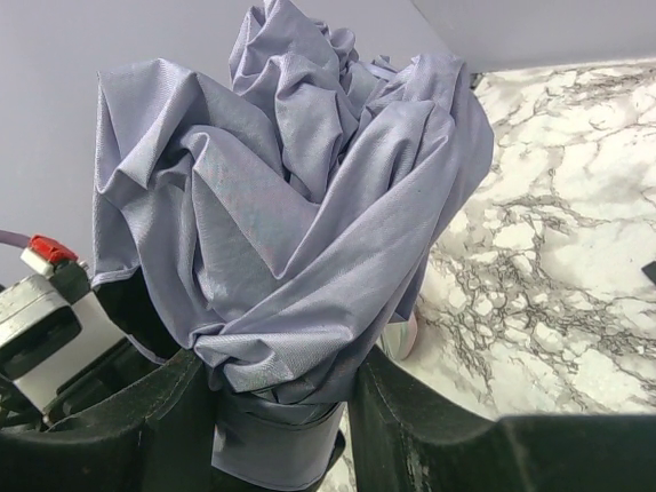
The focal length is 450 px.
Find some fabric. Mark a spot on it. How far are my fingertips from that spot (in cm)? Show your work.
Where the fingertips would meet: at (286, 336), depth ≈ 14.9 cm
Fabric: at (280, 203), depth ≈ 9.9 cm
Forward = object depth − fingertip depth = 9.9 − 14.9 = -5.0 cm
Right of the fingertips ≈ 0.1 cm
Down from the fingertips ≈ -3.6 cm
Straight-line distance = √(forward² + right² + down²) = √((-5.0)² + 0.1² + (-3.6)²) = 6.2 cm
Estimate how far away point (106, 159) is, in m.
0.106
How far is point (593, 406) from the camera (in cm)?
40.5
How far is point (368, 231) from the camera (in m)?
0.096
